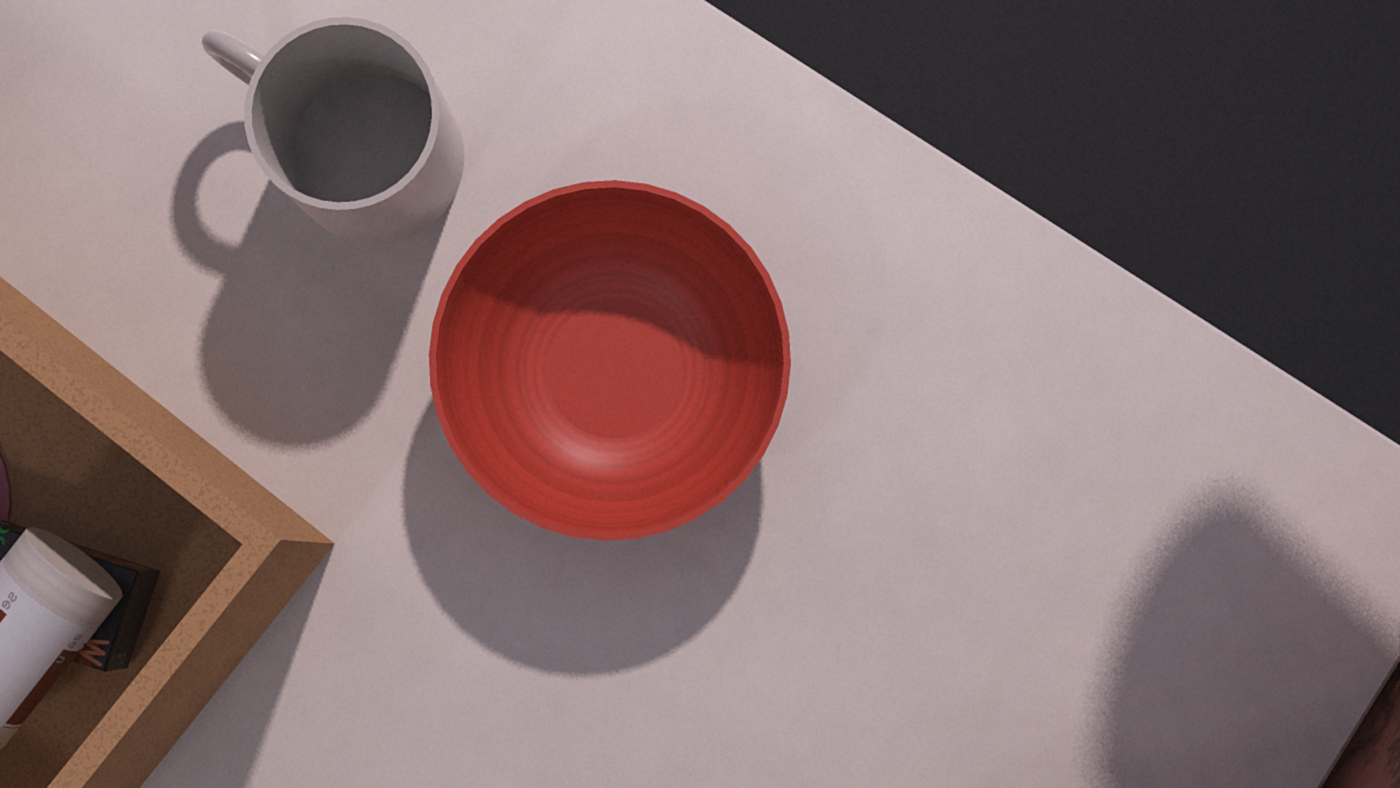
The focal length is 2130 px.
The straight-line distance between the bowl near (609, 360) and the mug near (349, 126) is 6.1 inches.
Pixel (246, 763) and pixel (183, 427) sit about 5.8 inches from each other.
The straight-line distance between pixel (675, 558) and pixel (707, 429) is 2.3 inches.
